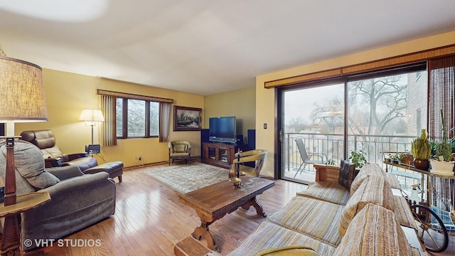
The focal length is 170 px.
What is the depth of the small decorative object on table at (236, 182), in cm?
206.2
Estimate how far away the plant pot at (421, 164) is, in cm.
176.5
